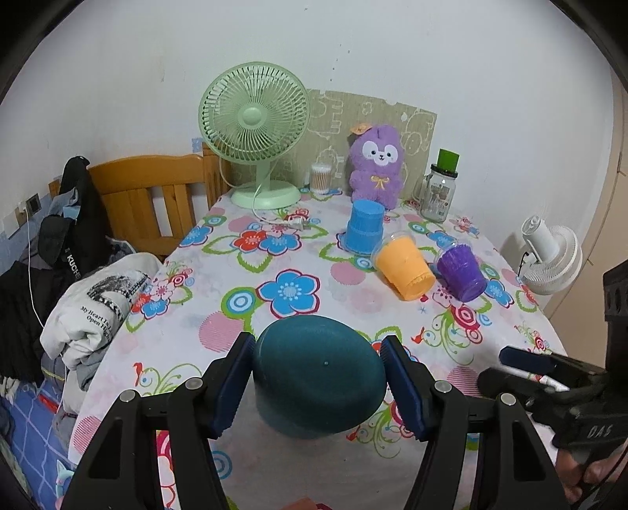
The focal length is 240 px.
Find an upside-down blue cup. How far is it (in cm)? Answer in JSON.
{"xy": [364, 230], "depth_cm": 37.7}
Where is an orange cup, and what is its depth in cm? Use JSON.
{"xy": [404, 269], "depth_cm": 30.7}
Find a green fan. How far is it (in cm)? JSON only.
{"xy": [254, 130], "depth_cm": 37.8}
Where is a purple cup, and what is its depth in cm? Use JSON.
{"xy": [461, 275], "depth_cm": 31.4}
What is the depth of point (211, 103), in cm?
34.1
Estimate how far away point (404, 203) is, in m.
0.638
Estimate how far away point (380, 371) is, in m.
0.102
